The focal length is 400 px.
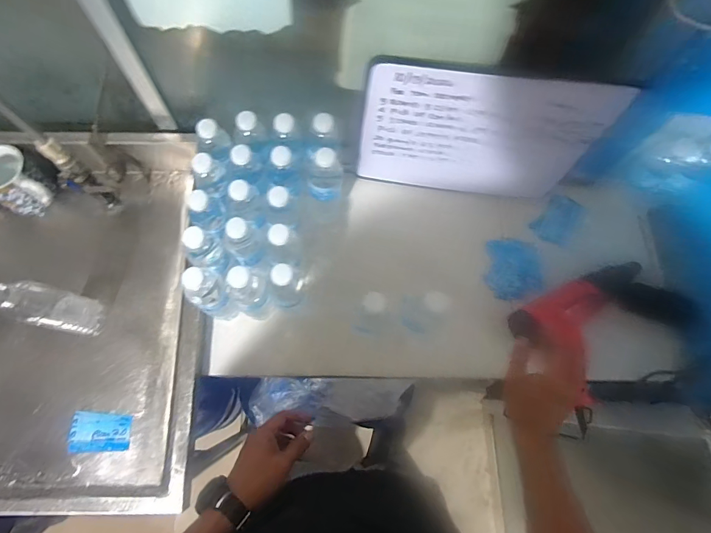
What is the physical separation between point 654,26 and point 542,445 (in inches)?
22.32

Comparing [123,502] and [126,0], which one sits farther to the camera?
[123,502]

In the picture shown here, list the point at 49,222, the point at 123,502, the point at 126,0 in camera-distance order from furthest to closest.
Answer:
the point at 49,222 → the point at 123,502 → the point at 126,0

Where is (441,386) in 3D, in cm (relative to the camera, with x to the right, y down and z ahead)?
(29.8, 42.8, 145.3)

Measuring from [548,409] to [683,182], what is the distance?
0.512m

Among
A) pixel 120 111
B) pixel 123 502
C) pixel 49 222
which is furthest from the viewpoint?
pixel 49 222

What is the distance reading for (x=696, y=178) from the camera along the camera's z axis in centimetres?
73.5

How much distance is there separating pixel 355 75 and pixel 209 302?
417 millimetres

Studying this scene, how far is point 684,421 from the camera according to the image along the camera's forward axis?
75.4 centimetres

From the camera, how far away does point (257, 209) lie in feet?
2.145

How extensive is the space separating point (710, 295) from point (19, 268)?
127.5 cm

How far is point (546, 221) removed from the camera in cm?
84.9

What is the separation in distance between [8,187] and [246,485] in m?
0.625

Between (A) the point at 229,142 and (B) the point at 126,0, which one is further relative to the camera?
(A) the point at 229,142

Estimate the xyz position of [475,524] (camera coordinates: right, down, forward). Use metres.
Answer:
(0.396, 0.867, 1.384)

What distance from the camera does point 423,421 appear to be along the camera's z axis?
57.26 inches

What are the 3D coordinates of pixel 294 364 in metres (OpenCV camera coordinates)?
(-0.108, 0.171, 0.689)

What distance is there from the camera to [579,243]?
833 mm

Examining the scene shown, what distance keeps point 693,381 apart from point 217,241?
832mm

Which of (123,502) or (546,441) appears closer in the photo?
(546,441)

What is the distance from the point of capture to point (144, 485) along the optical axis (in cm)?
61.1

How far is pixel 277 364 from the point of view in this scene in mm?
689

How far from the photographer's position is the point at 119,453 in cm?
62.4
